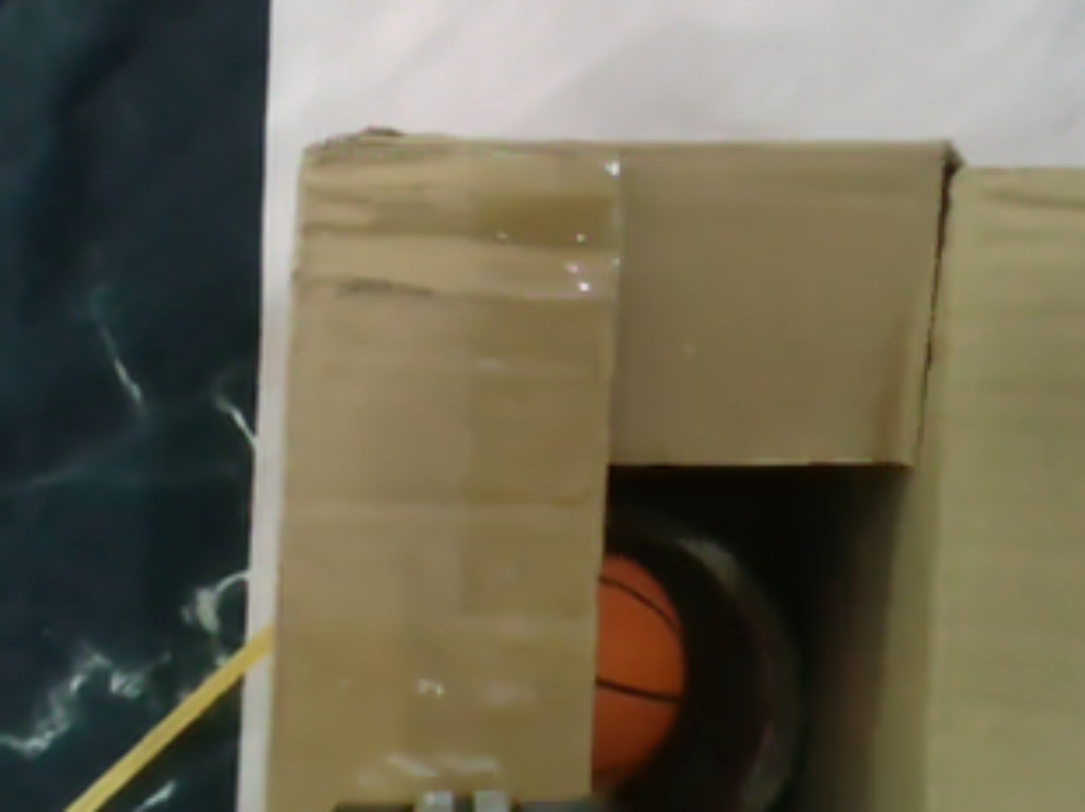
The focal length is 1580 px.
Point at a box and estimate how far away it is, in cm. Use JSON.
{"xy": [988, 362], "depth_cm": 26.5}
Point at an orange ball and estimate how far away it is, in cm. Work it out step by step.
Position in the image: (638, 624)
Opposite edges: (636, 773), (644, 570)
Size in pixels = √((644 − 636)² + (773 − 570)²) = 203 px
Physical size ≈ 4.5 cm
Depth = focal length × physical size ÷ size in pixels = 1580 × 4.5 ÷ 203 = 35.0 cm
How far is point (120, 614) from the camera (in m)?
0.396
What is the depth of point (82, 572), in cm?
39.6
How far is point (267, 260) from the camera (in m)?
0.401
